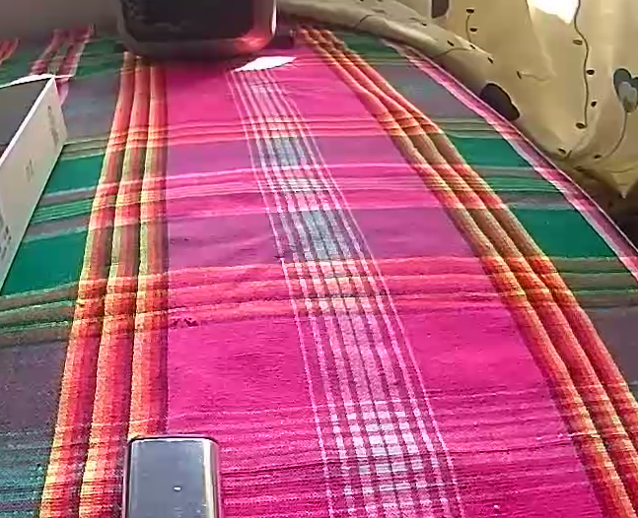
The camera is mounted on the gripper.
Q1. does the camera sit more than 4 inches from the surface at (x=485, y=316)
[A] Yes
[B] No
A1. [A] Yes

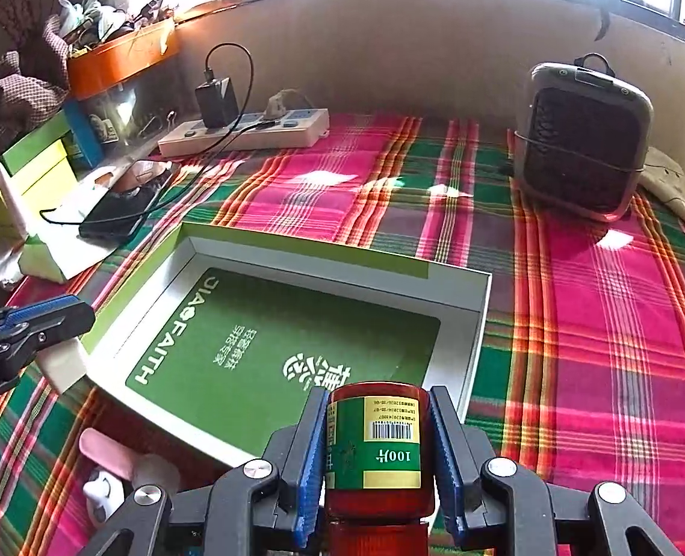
Q2. does the camera sit more than 6 inches from the surface at (x=282, y=457)
[A] Yes
[B] No
A2. [B] No

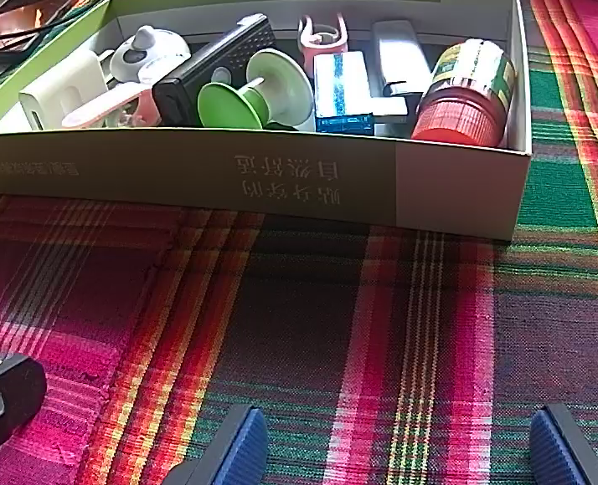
Q3. does the camera sit more than 5 inches from the surface at (x=20, y=196)
[A] No
[B] Yes
A3. [B] Yes

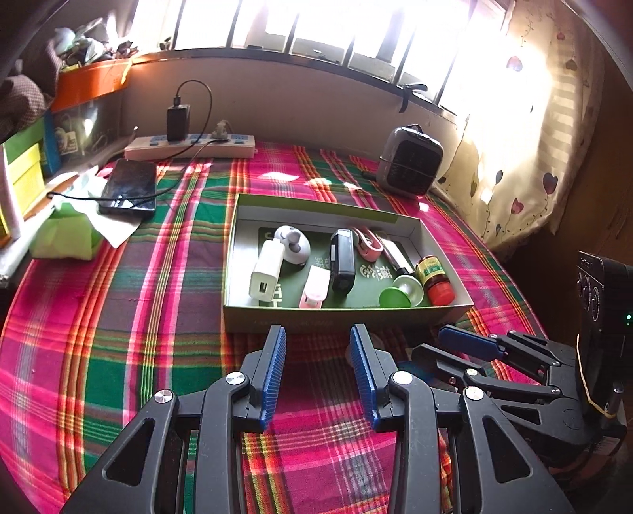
Q4. does the camera sit more than 12 inches from the surface at (x=256, y=80)
[A] No
[B] Yes
A4. [B] Yes

